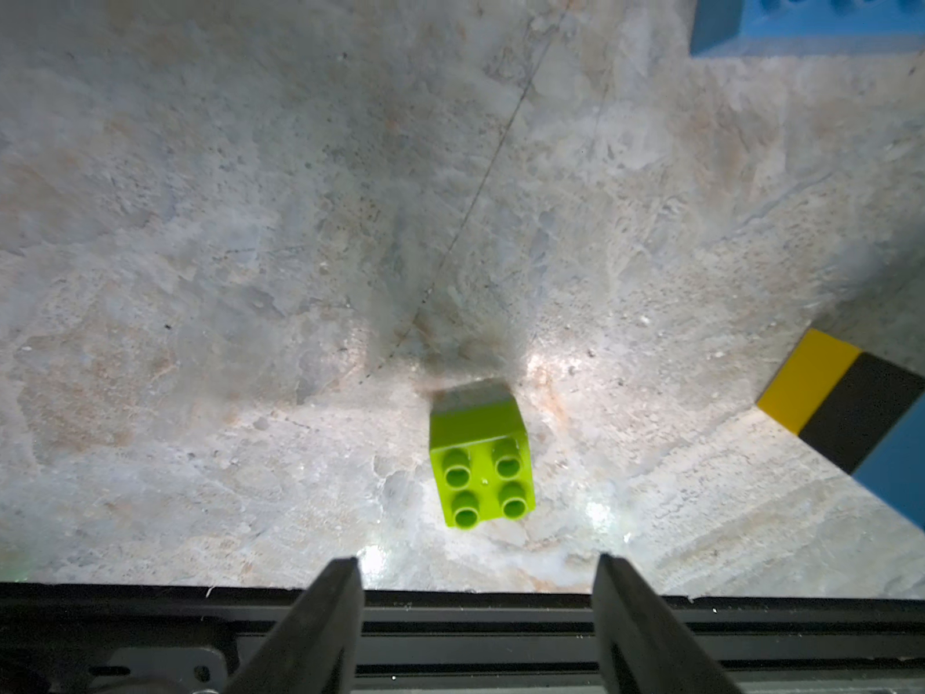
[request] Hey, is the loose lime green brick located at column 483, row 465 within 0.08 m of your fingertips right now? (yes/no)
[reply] Yes.
